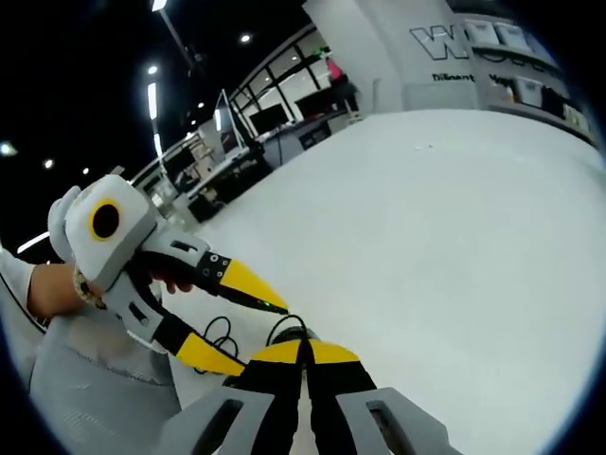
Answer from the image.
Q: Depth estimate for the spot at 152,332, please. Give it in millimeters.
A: 93
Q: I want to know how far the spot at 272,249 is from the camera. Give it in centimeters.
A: 28.3
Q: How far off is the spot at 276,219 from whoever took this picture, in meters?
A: 0.351
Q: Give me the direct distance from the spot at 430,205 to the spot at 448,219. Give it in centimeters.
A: 3.6
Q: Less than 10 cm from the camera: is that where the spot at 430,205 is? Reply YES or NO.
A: NO
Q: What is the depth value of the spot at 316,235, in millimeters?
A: 263
